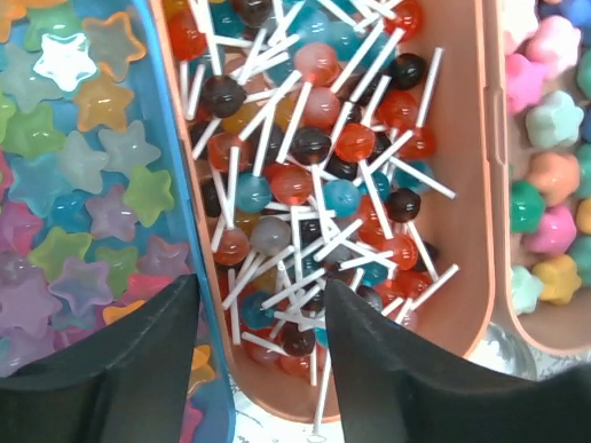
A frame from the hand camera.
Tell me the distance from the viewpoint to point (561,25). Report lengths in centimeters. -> Somewhere near 18.3 centimeters.
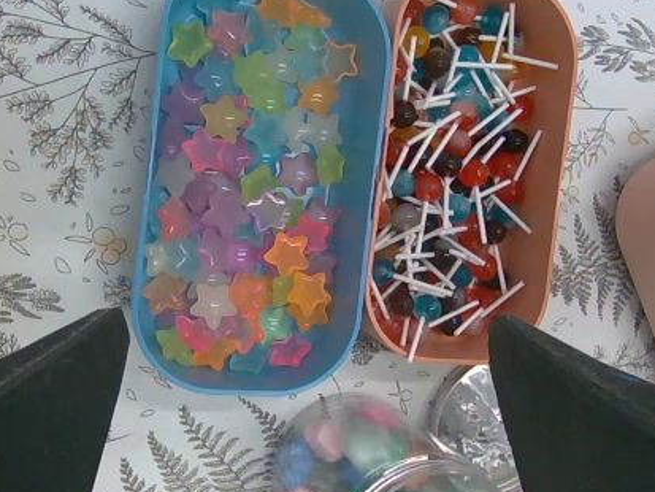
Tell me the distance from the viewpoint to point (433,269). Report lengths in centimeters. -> Somewhere near 31.2 centimeters.
